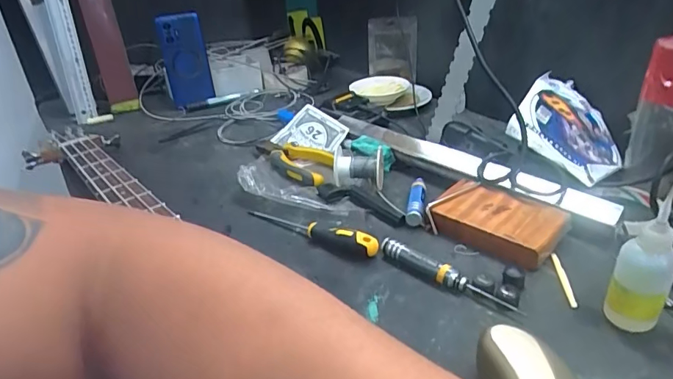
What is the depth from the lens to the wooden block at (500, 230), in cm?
47.3
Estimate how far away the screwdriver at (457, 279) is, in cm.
41.7
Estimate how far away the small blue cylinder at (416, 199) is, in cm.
53.0
